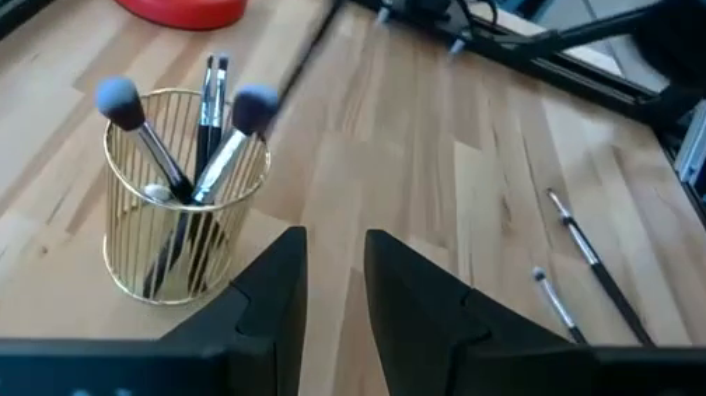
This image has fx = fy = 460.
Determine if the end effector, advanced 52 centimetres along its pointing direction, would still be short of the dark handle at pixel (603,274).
No.
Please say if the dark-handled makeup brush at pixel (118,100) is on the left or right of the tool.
left
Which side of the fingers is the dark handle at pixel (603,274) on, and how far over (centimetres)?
right by 25.5
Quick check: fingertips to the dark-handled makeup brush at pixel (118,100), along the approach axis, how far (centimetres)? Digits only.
10.1
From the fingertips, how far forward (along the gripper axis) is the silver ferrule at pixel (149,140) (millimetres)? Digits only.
114
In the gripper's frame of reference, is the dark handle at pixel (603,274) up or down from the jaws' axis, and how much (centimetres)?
down by 16.6
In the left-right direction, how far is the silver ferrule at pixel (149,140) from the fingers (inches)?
left by 3.3
